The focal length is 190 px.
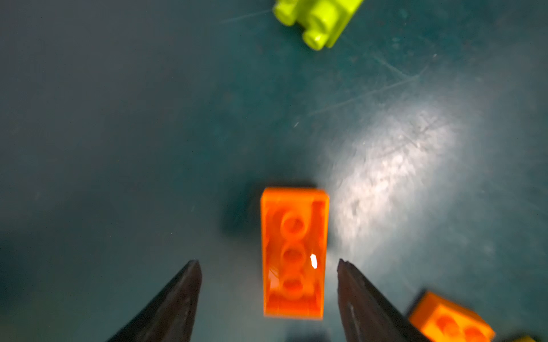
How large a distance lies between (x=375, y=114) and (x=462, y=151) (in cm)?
4.7

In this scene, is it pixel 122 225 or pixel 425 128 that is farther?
pixel 122 225

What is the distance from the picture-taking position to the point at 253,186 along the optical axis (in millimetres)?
105

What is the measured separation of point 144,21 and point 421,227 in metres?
0.173

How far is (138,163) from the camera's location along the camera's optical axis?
10.7 centimetres

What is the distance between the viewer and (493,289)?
10.7cm

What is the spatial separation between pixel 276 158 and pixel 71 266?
0.487ft

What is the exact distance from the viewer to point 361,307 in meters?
0.074

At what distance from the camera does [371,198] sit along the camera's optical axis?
4.00 inches

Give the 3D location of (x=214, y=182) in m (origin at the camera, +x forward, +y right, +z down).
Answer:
(0.106, -0.031, 0.009)

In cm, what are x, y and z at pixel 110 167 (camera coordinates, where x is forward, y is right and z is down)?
(10.8, -9.1, 0.1)

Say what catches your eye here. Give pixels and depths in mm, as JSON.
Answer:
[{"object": "orange oblong lego brick", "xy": [294, 252], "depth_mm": 93}]

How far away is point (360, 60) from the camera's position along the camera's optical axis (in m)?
0.089

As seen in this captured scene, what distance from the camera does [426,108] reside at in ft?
0.300

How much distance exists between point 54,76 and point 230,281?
0.143 metres

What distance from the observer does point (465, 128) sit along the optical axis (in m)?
0.092
